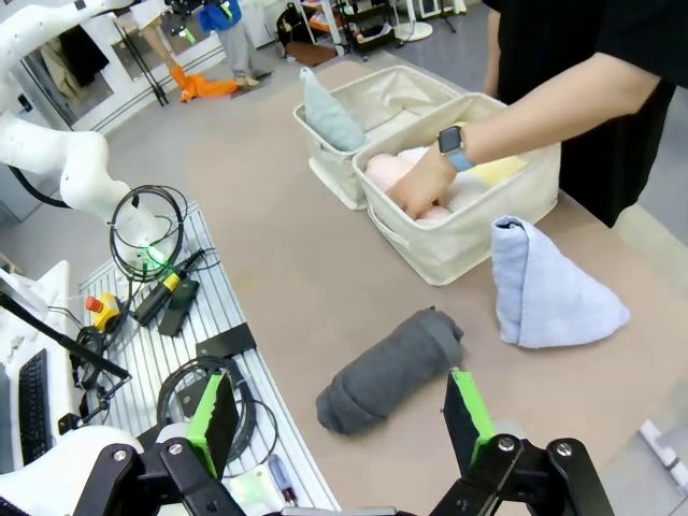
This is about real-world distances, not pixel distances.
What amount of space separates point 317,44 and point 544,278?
3534mm

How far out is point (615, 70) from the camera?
371 millimetres

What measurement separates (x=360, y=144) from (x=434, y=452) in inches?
21.57

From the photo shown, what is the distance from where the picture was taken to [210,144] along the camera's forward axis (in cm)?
102.2

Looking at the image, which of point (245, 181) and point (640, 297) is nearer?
point (640, 297)

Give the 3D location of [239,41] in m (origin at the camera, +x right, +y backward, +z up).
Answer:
(-0.856, -2.725, 1.826)

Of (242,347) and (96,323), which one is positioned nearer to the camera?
(242,347)

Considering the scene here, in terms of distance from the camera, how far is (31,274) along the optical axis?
2650 mm

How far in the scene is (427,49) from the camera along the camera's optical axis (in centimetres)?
281.2

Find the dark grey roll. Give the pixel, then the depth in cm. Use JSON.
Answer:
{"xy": [389, 371], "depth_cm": 45.9}

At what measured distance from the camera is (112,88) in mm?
3343

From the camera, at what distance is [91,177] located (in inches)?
28.32

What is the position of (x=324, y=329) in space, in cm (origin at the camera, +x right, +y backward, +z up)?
(-3.2, -60.0, -9.9)

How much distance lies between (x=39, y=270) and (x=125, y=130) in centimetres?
173.8

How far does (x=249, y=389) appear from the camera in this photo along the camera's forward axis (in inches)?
28.73

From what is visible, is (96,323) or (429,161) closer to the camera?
(429,161)

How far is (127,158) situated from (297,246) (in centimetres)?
316.6

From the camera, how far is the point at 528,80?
1.992ft
